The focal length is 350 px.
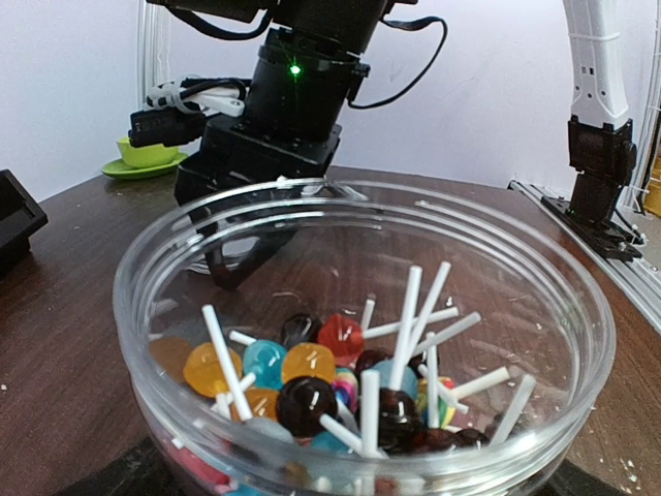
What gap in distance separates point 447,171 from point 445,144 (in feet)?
0.163

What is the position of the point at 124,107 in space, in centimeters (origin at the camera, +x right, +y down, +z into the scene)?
(-41.6, -29.1, 54.3)

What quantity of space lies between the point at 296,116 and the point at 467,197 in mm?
349

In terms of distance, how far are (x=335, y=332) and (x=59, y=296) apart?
214 millimetres

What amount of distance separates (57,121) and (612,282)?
747 mm

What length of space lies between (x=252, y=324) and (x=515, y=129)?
574 millimetres

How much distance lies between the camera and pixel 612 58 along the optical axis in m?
0.241

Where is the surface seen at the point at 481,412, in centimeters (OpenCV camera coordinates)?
(6.5, 7.1, 13.9)

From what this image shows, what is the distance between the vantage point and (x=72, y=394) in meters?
0.124

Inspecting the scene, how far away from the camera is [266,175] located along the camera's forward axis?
17.0 centimetres

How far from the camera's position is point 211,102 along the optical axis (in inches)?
7.05

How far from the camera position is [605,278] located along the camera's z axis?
0.876ft

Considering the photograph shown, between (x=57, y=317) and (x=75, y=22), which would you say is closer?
(x=57, y=317)

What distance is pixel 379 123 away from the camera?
1.908 feet

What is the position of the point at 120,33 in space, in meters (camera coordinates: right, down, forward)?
(-0.410, -0.421, 0.469)

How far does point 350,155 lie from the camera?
0.615m

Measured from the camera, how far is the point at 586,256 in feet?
1.022

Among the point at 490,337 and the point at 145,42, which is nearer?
the point at 490,337

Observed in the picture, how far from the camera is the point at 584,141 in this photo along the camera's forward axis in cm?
33.2

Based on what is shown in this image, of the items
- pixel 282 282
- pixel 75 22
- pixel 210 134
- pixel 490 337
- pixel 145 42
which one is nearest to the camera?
pixel 210 134

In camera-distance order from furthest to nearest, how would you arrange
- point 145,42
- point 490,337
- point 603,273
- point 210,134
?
1. point 145,42
2. point 603,273
3. point 490,337
4. point 210,134

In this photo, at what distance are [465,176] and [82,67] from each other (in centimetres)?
70.3

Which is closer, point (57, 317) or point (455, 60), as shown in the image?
point (57, 317)
